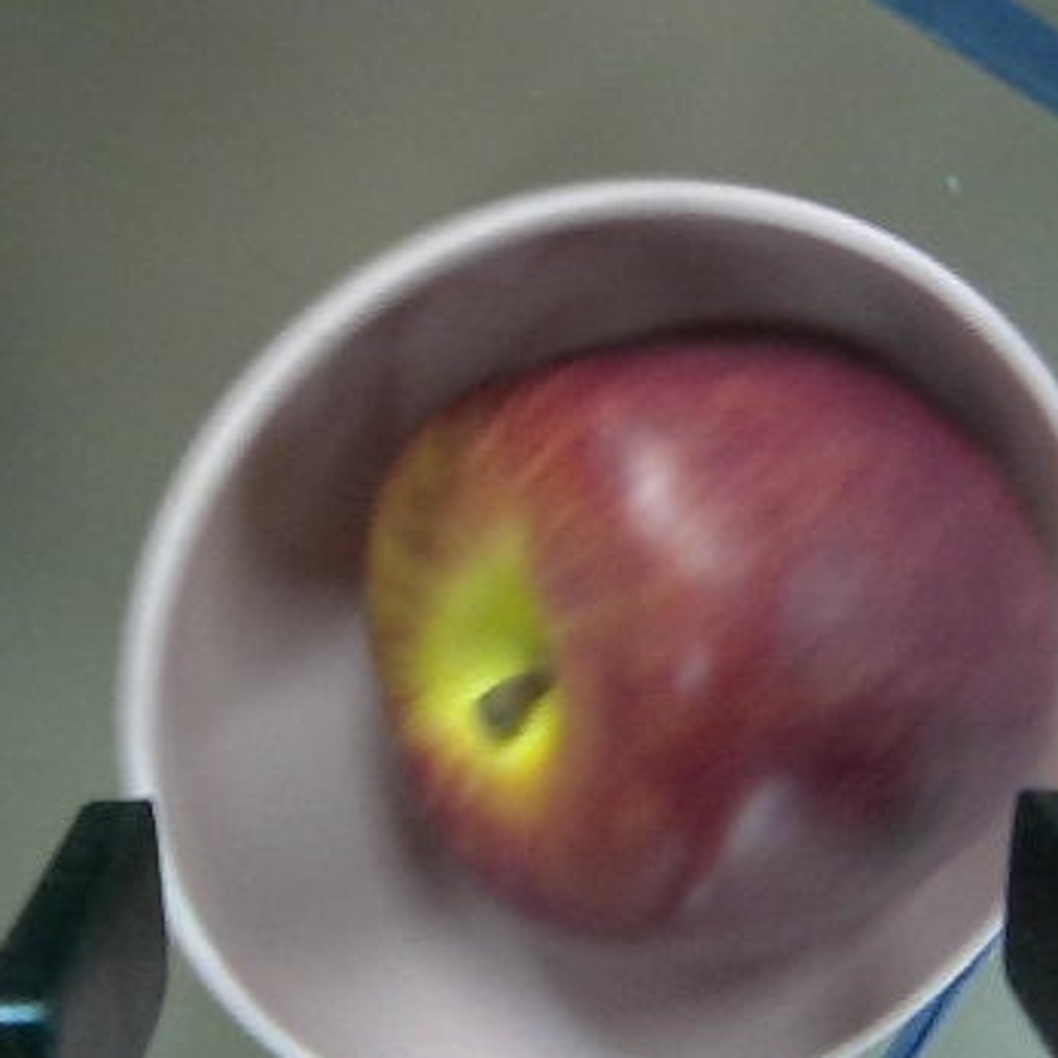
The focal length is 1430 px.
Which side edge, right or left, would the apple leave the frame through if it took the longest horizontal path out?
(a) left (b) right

a

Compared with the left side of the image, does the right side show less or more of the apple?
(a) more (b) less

a

